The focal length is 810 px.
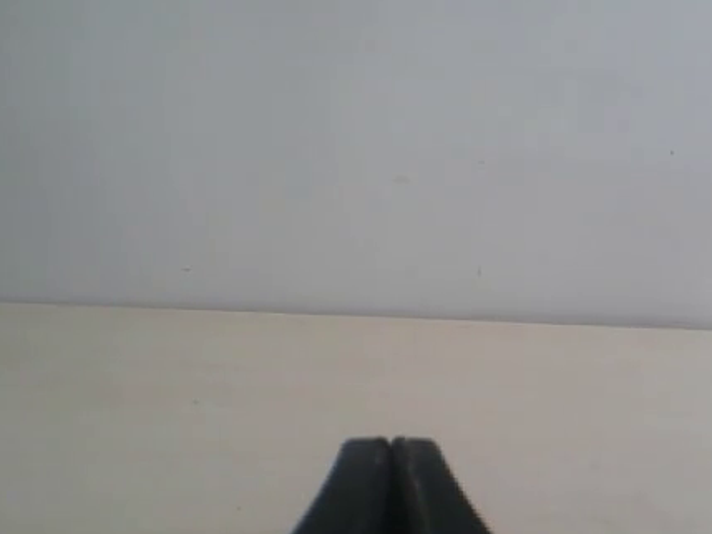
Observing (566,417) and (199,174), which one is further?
(199,174)

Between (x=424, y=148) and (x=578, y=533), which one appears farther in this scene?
(x=424, y=148)

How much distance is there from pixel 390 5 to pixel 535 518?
15.01 inches

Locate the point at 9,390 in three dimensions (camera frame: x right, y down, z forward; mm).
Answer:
(-232, 83, 559)

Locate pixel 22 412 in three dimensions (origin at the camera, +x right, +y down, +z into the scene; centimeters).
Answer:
(-21.4, 9.4, 53.7)

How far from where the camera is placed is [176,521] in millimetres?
450

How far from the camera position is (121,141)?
2.100 ft

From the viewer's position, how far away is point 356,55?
631 mm

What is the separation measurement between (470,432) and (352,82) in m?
0.28

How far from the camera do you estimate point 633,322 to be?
76.4 cm

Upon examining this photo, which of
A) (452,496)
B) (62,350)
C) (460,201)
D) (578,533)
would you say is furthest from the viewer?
(460,201)

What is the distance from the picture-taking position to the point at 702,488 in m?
0.51

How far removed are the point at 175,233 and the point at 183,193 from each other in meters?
0.04

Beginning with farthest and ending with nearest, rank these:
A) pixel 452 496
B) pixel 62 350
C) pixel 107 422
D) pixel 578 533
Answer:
pixel 62 350 > pixel 107 422 > pixel 578 533 > pixel 452 496

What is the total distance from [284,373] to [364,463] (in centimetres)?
51.4

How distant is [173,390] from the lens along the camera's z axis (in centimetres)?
57.7

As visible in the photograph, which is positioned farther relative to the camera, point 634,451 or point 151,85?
point 151,85

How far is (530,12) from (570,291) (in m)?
0.25

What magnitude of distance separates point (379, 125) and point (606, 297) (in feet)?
0.90

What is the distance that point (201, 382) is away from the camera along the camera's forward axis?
23.22 inches

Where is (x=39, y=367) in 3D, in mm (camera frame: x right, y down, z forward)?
(-224, 71, 590)

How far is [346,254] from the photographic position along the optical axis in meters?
0.70

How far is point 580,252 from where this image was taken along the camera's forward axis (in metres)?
0.73
